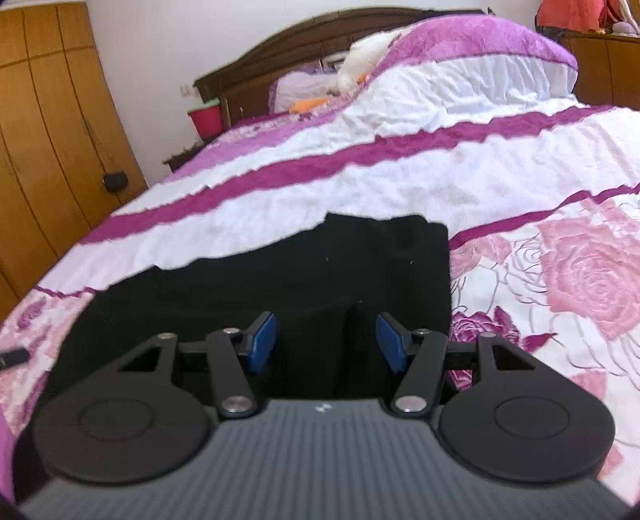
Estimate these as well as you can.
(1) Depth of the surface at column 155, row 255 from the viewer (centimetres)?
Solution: 41.5 centimetres
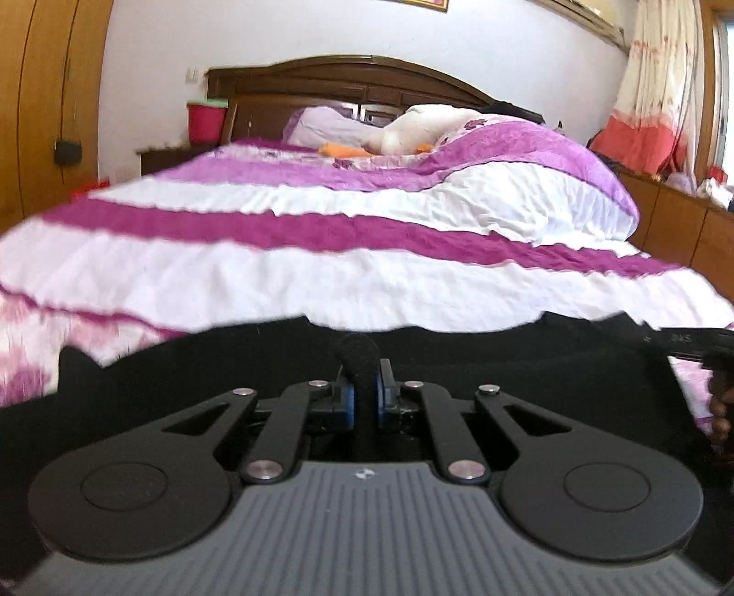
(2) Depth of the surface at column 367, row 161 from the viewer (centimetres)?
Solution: 127.7 centimetres
